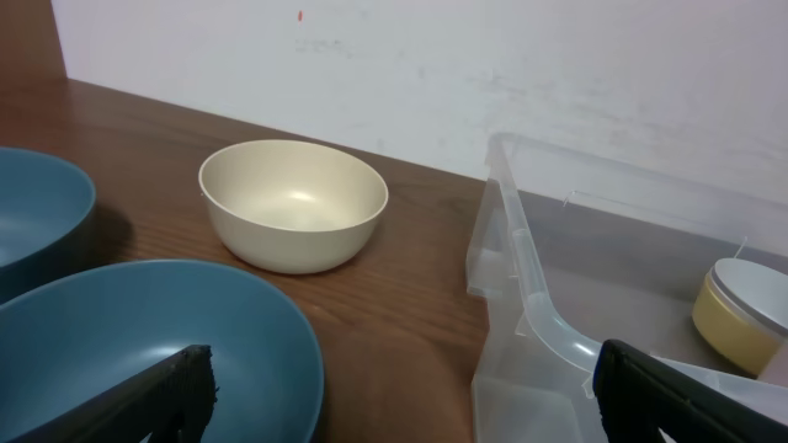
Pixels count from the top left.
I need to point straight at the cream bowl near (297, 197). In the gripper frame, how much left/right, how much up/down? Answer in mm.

112 mm left and 99 mm down

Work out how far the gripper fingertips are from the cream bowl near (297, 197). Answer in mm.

374 mm

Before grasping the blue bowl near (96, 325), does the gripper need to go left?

Yes

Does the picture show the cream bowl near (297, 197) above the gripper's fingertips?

Yes

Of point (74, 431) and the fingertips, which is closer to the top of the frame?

The fingertips

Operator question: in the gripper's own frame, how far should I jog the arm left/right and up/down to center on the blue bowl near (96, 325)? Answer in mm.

178 mm left and 86 mm down

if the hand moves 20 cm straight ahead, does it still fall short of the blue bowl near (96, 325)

No

